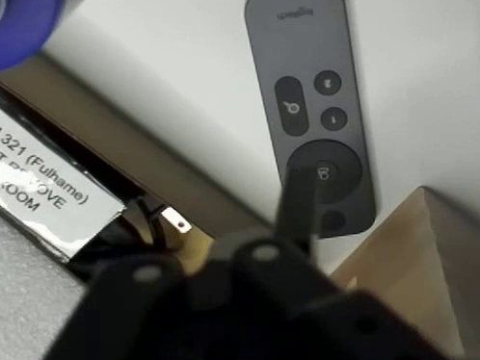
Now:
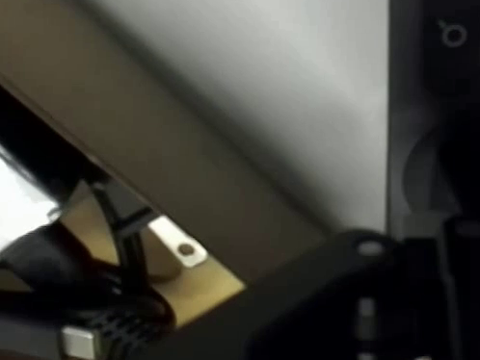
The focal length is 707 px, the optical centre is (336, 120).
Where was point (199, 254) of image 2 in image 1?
[187, 226]
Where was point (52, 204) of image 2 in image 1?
[121, 207]
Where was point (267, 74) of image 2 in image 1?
[212, 141]
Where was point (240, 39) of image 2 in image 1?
[197, 127]
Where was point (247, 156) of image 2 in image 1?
[208, 181]
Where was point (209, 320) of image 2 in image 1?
on the gripper
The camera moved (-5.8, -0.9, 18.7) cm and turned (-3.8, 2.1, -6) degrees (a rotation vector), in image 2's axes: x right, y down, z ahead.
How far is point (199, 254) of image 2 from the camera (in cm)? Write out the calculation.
Same point in image 1: (187, 226)
Lens distortion: small
Without the rotation = (187, 226) rotated by (3.8, -2.1, 6) degrees = (153, 162)
Disparity in y = 162 - 254 = -92 px
Pixels from centre = 162 - 120 = 42 px
Depth = (focal length * move down - pixels from centre * move ahead) / disparity = (707 * (-0.9) - 42 * 18.7) / (-92) = (-636.3 - 785.4) / (-92) = -1421.7 / (-92) = 15.5 cm
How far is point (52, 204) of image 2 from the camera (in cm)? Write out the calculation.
Same point in image 1: (121, 207)
Lens distortion: small
Without the rotation = (121, 207) rotated by (3.8, -2.1, 6) degrees = (88, 136)
Disparity in y = 136 - 204 = -68 px
Pixels from centre = 136 - 120 = 16 px
Depth = (focal length * move down - pixels from centre * move ahead) / disparity = (707 * (-0.9) - 16 * 18.7) / (-68) = (-636.3 - 299.2) / (-68) = -935.5 / (-68) = 13.8 cm
